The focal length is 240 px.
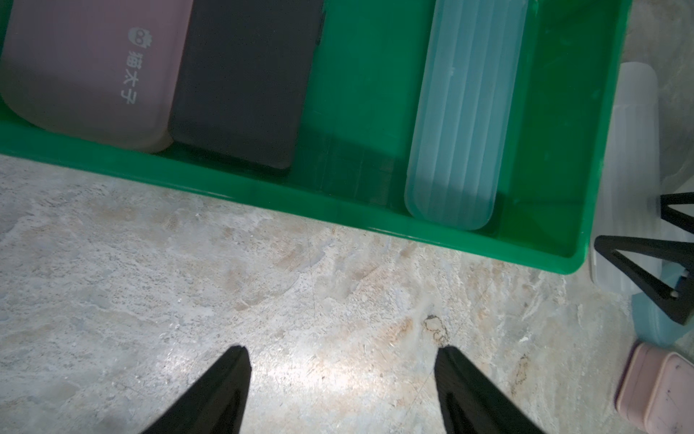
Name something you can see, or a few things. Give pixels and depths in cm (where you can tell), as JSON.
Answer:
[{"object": "pink case", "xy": [86, 68], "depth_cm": 12.2}, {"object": "frosted white pencil case", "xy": [634, 131]}, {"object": "green storage box", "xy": [263, 195], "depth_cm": 11.2}, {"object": "black case", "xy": [244, 82], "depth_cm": 13.7}]

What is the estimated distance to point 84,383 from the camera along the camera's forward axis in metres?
0.15

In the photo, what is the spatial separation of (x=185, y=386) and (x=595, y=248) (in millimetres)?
392

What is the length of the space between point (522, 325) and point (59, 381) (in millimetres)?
361

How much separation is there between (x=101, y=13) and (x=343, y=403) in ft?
0.90

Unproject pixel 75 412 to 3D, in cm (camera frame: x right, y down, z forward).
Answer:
(-16.4, 11.1, 14.7)

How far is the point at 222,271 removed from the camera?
0.17 meters

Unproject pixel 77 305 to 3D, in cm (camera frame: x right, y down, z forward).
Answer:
(-16.0, 4.9, 14.6)

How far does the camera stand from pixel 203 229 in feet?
0.53

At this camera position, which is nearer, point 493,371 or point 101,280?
point 101,280

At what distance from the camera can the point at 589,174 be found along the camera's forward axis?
160mm

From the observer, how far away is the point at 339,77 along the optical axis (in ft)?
0.58

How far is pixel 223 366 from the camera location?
80 mm

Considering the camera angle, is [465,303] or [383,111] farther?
[465,303]

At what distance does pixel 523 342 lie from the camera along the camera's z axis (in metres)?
0.24

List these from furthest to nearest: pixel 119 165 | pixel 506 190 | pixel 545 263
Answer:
pixel 506 190, pixel 545 263, pixel 119 165

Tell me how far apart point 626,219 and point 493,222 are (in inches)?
7.70

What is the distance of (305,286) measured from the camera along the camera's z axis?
7.14 inches
